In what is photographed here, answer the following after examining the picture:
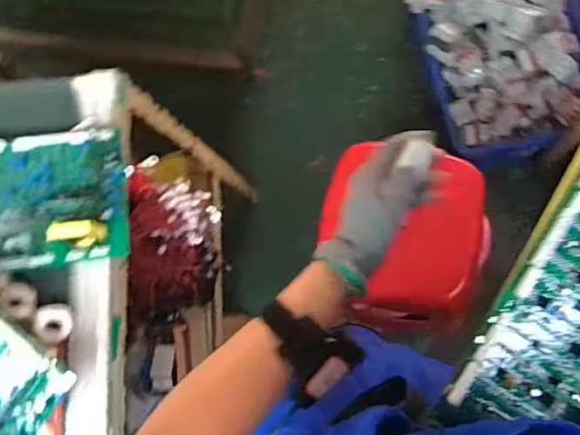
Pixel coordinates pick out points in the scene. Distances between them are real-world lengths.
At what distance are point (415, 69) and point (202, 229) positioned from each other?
75.2 centimetres

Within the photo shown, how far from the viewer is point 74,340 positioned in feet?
2.350

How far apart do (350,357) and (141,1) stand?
1.141 metres

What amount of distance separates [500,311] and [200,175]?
89.2 centimetres

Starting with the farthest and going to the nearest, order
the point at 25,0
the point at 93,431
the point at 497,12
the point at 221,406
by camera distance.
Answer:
the point at 25,0
the point at 497,12
the point at 93,431
the point at 221,406

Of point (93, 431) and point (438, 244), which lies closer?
point (93, 431)

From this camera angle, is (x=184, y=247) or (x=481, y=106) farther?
(x=481, y=106)

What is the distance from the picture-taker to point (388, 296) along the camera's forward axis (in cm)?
91.0

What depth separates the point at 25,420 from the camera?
0.678 metres

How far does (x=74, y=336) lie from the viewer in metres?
0.717

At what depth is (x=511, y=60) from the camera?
116.7cm

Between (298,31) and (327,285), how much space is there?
1.186m

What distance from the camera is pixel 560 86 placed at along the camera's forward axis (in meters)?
1.166

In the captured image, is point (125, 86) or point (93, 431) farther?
point (125, 86)

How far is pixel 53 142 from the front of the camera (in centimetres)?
76.0

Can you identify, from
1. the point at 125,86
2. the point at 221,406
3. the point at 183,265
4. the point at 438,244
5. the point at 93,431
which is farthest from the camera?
the point at 183,265

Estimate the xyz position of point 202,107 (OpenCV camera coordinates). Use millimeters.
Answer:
(-242, -326, 1571)

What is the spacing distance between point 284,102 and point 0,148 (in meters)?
0.847

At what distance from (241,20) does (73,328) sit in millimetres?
945

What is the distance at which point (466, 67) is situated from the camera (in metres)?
1.248

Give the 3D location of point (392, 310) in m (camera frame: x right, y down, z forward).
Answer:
(0.191, 0.170, 0.917)

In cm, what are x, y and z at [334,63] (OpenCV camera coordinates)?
(13.9, -45.3, 148.6)

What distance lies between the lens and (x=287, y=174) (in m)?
1.563
